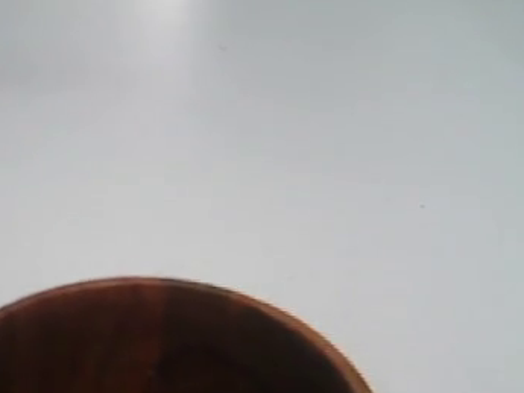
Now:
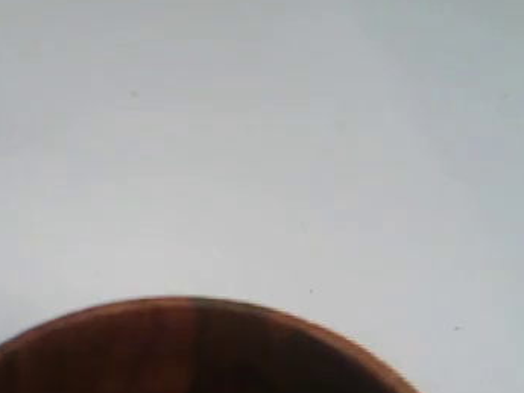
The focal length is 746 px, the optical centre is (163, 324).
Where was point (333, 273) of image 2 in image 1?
[446, 193]
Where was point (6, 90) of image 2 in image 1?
[92, 43]
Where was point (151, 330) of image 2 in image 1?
moved
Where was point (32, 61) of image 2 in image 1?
[118, 22]
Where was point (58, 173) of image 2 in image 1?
[143, 107]
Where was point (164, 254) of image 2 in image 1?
[256, 173]
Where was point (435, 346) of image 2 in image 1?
out of view
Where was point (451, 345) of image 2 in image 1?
out of view
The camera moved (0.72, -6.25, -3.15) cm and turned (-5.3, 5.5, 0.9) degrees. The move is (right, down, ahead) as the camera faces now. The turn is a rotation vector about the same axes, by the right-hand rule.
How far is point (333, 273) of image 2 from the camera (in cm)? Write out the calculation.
Same point in image 1: (446, 193)
Lens distortion: small
Corrected for the turn = (446, 193) rotated by (5.3, -5.5, -0.9) degrees = (369, 122)
Shift in y = 122 - 273 = -151 px
Pixels from centre = 122 - 324 = -202 px
Depth = (focal length × move down - pixels from centre × move ahead) / shift = (746 × (-6.25) - (-202) × (-3.15)) / (-151) = (-4662.5 - 636.3) / (-151) = -5298.8 / (-151) = 35.1 cm
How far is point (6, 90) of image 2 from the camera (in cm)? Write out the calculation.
Same point in image 1: (92, 43)
Lens distortion: small
Corrected for the turn = (92, 43) rotated by (5.3, -5.5, -0.9) degrees = (9, -42)
Shift in y = -42 - 90 = -132 px
Pixels from centre = -42 - 324 = -366 px
Depth = (focal length × move down - pixels from centre × move ahead) / shift = (746 × (-6.25) - (-366) × (-3.15)) / (-132) = (-4662.5 - 1152.9) / (-132) = -5815.4 / (-132) = 44.1 cm
